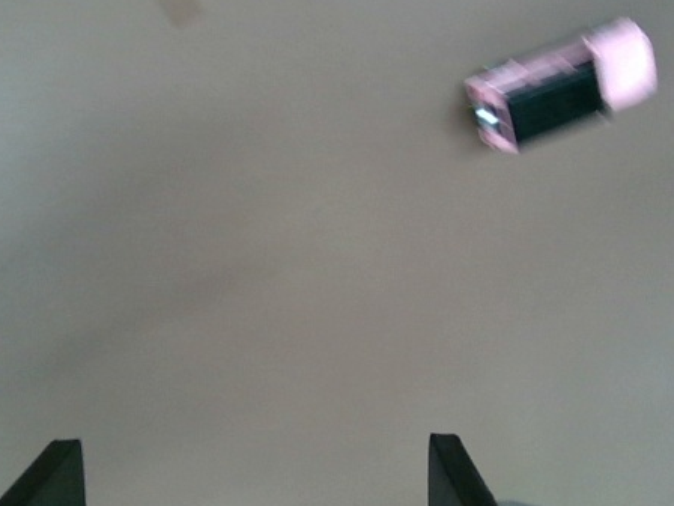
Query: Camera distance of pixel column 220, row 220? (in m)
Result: 0.454 m
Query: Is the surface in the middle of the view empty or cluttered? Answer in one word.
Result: Empty
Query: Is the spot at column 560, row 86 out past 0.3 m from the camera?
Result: Yes
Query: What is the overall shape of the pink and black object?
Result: Roughly a rectangular block
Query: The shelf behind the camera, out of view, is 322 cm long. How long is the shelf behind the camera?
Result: The shelf behind the camera is 322 cm long.
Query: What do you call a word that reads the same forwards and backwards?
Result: A palindrome
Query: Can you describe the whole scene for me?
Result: A blurry pink and black object lies near the upper right of a plain, greyish-beige surface. Two dark gripper fingertips poke in along the bottom edge, and the rest of the surface is mostly bare.
